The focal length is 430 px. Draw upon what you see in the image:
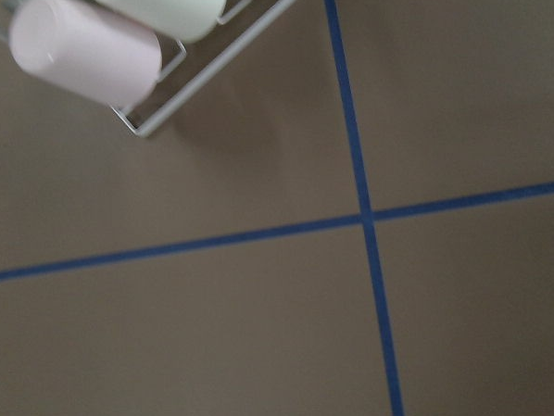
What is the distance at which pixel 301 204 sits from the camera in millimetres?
434

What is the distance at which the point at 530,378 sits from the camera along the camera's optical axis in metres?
0.370

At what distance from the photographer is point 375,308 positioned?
40.7 centimetres

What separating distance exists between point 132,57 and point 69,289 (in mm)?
295

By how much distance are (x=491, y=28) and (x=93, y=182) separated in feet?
1.466

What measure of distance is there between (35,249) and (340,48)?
1.359 ft

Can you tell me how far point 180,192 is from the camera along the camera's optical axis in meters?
0.468

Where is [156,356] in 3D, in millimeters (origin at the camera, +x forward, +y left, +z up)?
(457, 128, -157)

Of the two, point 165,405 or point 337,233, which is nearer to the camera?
point 337,233

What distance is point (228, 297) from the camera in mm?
444

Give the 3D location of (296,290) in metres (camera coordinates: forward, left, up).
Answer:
(0.427, -0.020, -0.082)

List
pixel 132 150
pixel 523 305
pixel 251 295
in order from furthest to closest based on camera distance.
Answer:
pixel 132 150 > pixel 251 295 > pixel 523 305

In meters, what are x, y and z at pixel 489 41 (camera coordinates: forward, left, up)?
(0.404, -0.200, 0.157)

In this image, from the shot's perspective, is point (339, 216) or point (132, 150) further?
point (132, 150)

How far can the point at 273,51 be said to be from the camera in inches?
17.85

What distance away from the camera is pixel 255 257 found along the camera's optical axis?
0.441 m

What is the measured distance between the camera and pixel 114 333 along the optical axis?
472mm

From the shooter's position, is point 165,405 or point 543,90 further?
point 165,405

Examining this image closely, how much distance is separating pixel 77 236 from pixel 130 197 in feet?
0.261

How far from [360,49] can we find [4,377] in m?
0.544

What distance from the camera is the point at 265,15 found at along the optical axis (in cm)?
45.8

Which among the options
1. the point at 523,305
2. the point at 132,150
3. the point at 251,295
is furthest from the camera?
the point at 132,150

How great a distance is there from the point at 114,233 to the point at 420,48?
376mm
